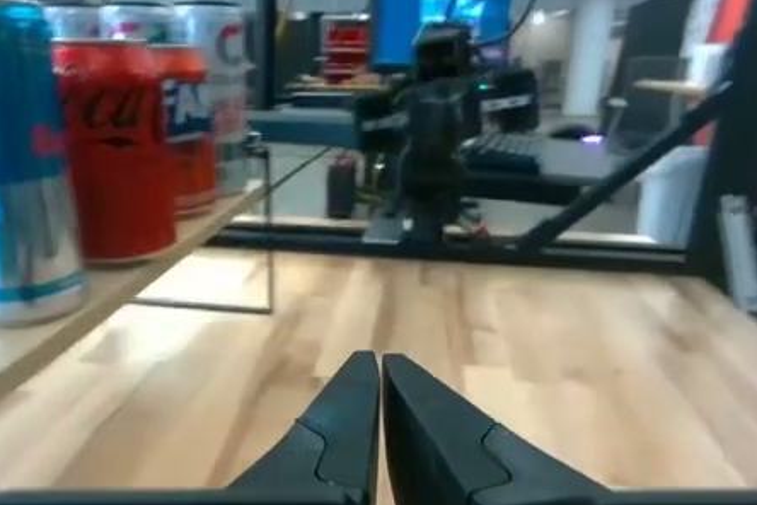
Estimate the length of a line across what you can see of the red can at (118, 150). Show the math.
Physical span ≈ 11.5 cm
Opposite edges: (103, 41), (133, 259)
Span in the image = √((133 − 103)² + (259 − 41)²) = 220 px
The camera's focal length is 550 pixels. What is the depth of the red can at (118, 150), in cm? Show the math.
Distance from the camera = focal length × physical span / span in the image = 550 × 11.5 / 220 = 28.8 cm
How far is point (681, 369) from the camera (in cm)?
49.8
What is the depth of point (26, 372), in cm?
22.8
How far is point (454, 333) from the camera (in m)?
0.566
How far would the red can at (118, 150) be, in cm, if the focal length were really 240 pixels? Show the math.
Distance from the camera = focal length × physical span / span in the image = 240 × 11.5 / 220 = 12.5 cm
